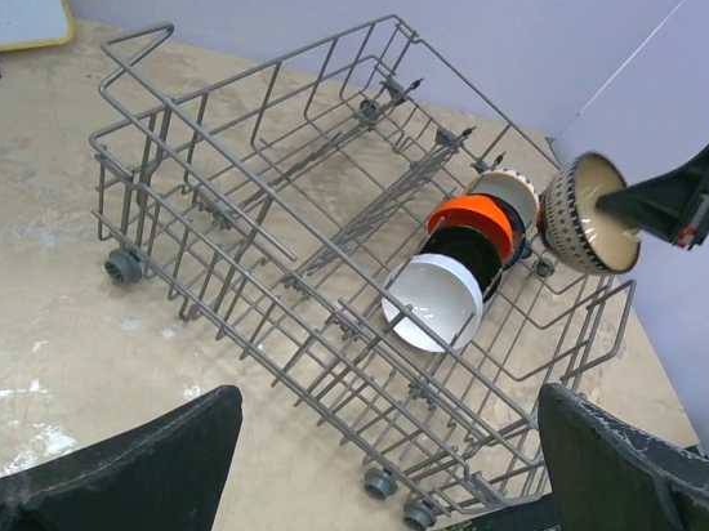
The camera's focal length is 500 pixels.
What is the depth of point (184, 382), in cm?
47.8
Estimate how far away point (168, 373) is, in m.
0.474
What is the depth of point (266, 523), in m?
0.453
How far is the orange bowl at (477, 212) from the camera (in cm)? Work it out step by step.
Real size ≈ 9.7 cm
Edges: (439, 206), (512, 235)
Apparent size = √((512 − 439)² + (235 − 206)²) = 79 px
Distance from the camera = focal length × real size ÷ apparent size = 500 × 9.7 ÷ 79 = 61.4 cm
